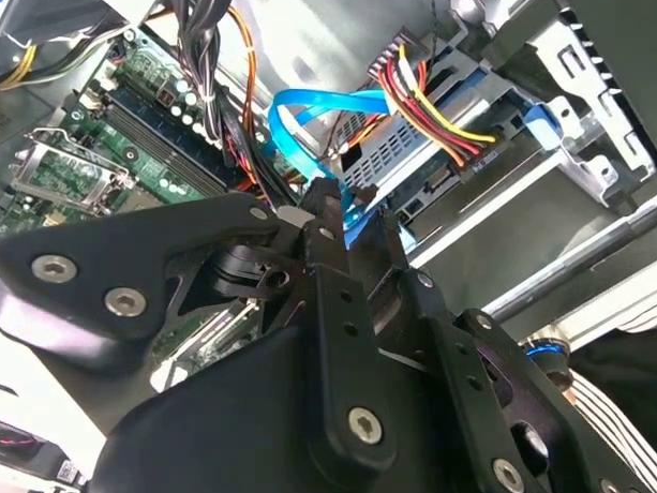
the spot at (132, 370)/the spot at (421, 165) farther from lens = spot at (421, 165)
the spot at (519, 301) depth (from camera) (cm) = 20.8
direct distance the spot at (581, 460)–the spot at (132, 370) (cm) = 8.3
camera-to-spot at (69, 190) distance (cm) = 33.1
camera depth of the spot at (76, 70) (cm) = 28.7
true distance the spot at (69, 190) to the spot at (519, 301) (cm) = 33.1
